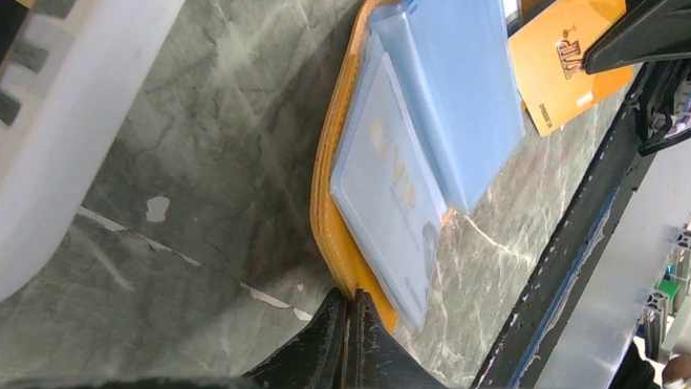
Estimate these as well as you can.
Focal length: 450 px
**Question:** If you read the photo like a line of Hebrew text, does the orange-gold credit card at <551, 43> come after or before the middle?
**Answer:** before

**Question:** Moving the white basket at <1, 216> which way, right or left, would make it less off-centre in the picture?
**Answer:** right

